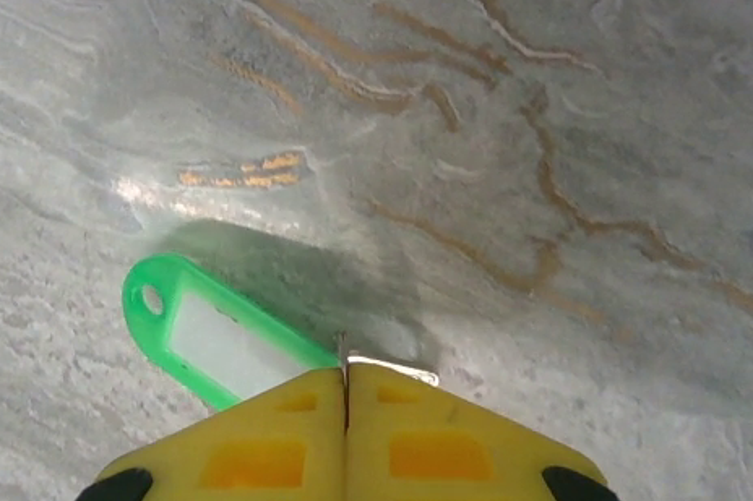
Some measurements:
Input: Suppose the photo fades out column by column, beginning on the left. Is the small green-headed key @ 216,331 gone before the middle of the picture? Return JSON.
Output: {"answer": "yes"}
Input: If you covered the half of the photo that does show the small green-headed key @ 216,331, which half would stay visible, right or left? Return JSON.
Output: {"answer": "right"}
